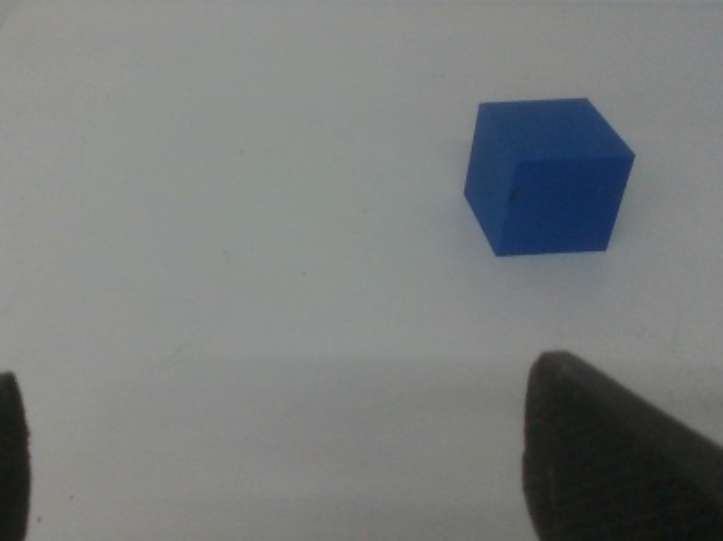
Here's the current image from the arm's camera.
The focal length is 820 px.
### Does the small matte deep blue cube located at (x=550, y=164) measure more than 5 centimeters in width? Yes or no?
Yes

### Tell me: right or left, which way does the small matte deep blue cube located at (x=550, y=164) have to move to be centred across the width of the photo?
left

